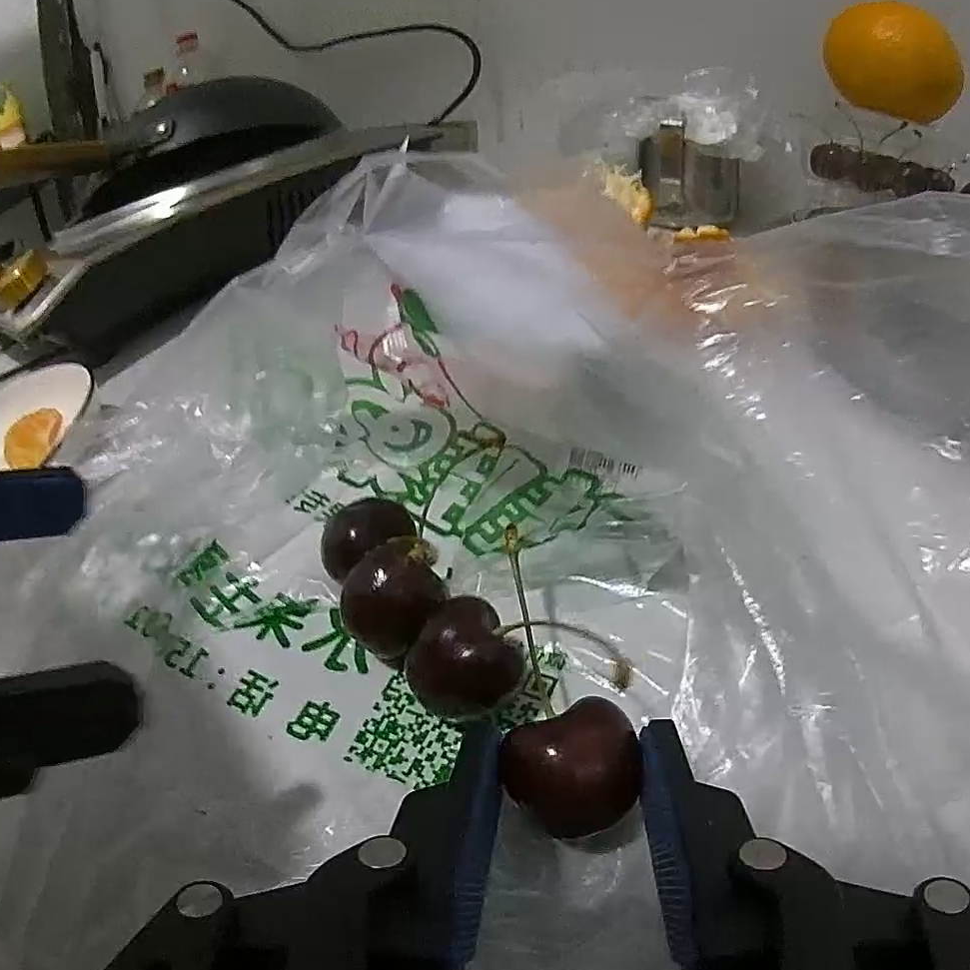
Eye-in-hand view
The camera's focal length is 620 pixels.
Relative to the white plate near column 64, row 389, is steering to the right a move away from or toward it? away from
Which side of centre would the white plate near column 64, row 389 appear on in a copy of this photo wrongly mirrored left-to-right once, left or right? right
